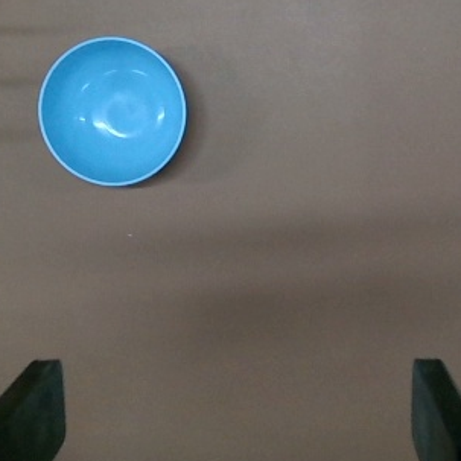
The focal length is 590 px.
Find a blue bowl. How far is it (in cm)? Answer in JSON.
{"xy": [113, 111], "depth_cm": 56.8}
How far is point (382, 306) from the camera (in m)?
0.590
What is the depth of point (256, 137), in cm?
57.9
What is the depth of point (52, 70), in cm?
53.1
